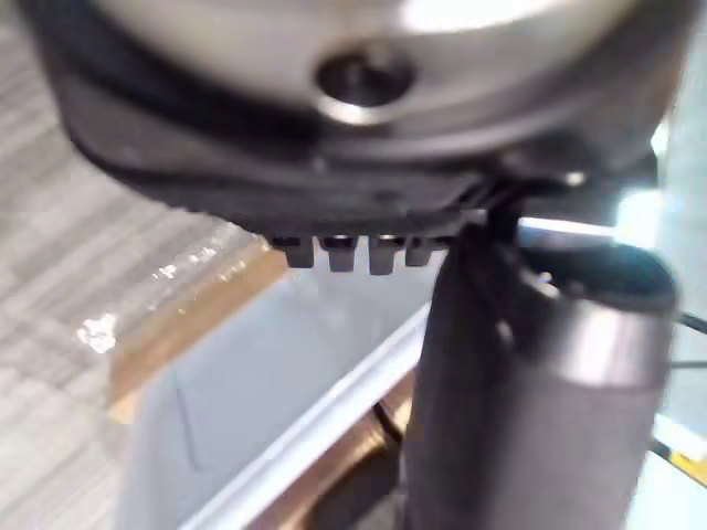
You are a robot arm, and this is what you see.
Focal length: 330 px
Query: depth from camera for the spot at pixel [363, 129]
Result: 4 cm
Query: checking depth order, the spot at pixel [63, 319] or the spot at pixel [357, 371] nearer the camera?
Result: the spot at pixel [357, 371]
Query: Where along the depth axis is the spot at pixel [30, 382], counting from the camera?
Result: 63 cm
Query: Please determine how far apart the spot at pixel [30, 382] and the spot at pixel [17, 411] are.
Result: 7 cm
Query: Report the depth value at the spot at pixel [434, 110].
Result: 4 cm
